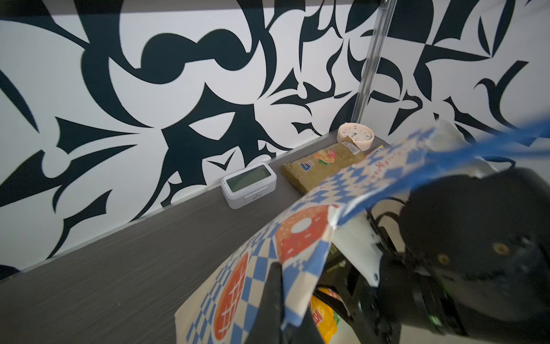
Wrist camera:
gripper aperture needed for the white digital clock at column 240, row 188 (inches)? Roughly 3.3 inches
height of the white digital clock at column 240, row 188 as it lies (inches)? Roughly 1.9 inches
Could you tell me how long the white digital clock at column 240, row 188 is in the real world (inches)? Roughly 5.6 inches
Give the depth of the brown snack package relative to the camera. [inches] Roughly 19.8 inches
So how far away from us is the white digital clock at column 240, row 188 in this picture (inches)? Roughly 18.8 inches
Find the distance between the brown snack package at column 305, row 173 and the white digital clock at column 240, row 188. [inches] Roughly 6.8 inches
